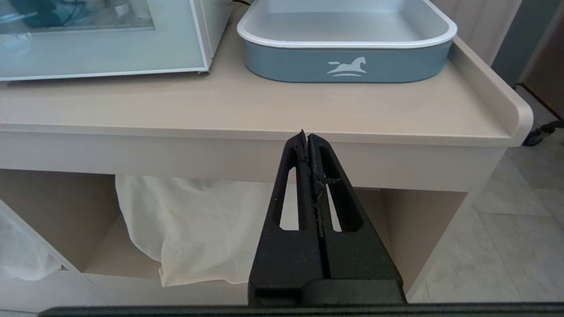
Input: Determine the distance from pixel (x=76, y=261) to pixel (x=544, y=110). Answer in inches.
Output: 99.5
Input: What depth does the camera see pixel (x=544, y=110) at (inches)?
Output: 72.1
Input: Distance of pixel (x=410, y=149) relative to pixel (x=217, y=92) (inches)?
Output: 11.0
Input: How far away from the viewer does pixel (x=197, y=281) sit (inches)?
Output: 27.8
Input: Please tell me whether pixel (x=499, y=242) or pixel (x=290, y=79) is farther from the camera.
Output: pixel (x=499, y=242)
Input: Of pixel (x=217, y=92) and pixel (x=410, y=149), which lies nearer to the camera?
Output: pixel (x=410, y=149)
